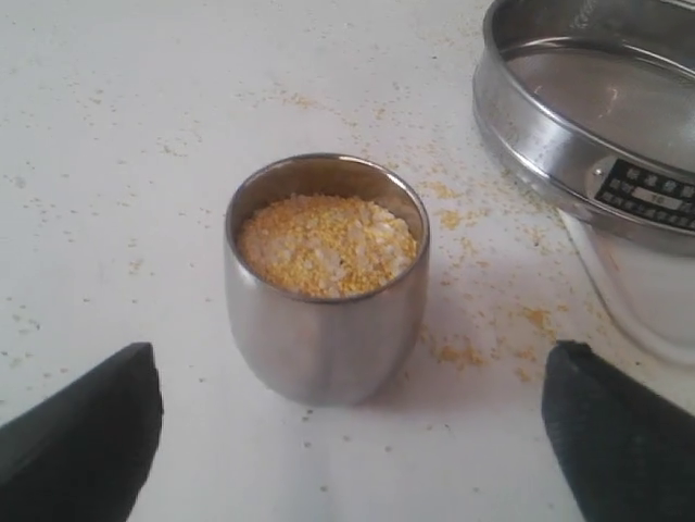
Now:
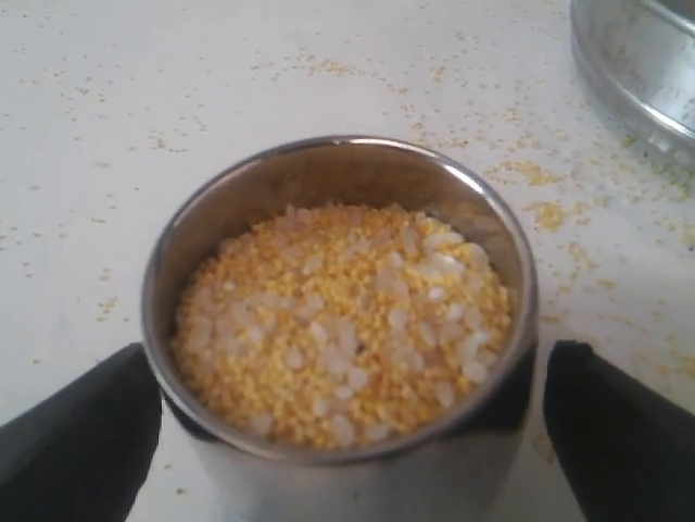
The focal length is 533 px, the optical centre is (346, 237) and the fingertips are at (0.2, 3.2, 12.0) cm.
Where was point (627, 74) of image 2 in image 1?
[506, 126]
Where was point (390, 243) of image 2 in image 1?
[354, 215]
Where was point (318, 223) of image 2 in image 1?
[311, 204]
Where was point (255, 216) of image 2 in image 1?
[272, 198]
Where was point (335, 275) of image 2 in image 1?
[324, 229]
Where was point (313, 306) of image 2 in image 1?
[315, 243]
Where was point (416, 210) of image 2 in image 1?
[368, 200]
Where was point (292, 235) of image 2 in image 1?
[297, 209]
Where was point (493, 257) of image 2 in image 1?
[410, 226]
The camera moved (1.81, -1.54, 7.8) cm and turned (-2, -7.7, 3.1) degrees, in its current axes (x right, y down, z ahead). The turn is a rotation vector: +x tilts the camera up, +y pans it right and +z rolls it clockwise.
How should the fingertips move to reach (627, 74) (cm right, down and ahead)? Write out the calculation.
Match in image 1: (506, 126)
Lens distortion: small
Without the rotation = (506, 126) rotated by (2, 7.7, -3.1) degrees = (582, 89)
Parallax in x = 582 - 627 = -45 px
Pixels from centre = 582 - 346 = 236 px
Depth = (focal length × move right - pixels from centre × move ahead) / parallax = (533 × 1.81 - 236 × 7.8) / (-45) = (964.73 - 1840.8) / (-45) = -876.07 / (-45) = 19.5 cm
Right of the camera ≈ 10.2 cm
Down from the camera ≈ -5.8 cm
From the fingertips = (right, down, depth) - fingertips = (10.2, -5.8, 19.5) - (0.2, 3.2, 12.0) = (10.0, -9.0, 7.5) cm
Between the fingers? no
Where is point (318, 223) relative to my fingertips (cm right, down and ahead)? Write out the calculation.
Match in image 1: (311, 204)
Lens distortion: small
Without the rotation = (311, 204) rotated by (2, 7.7, -3.1) degrees = (380, 185)
Parallax in x = 380 - 318 = 62 px
Pixels from centre = 380 - 346 = 34 px
Depth = (focal length × move right - pixels from centre × move ahead) / parallax = (533 × 1.81 - 34 × 7.8) / 62 = (964.73 - 265.2) / 62 = 699.53 / 62 = 11.3 cm
Right of the camera = (x - centre x) × depth / focal length = (318 - 346) × 11.3 / 533 = -0.6 cm
Down from the camera = (y - centre y) × depth / focal length = (223 - 237) × 11.3 / 533 = -0.3 cm
From the fingertips = (right, down, depth) - fingertips = (-0.6, -0.3, 11.3) - (0.2, 3.2, 12.0) = (-0.8, -3.5, -0.7) cm
Between the fingers? no
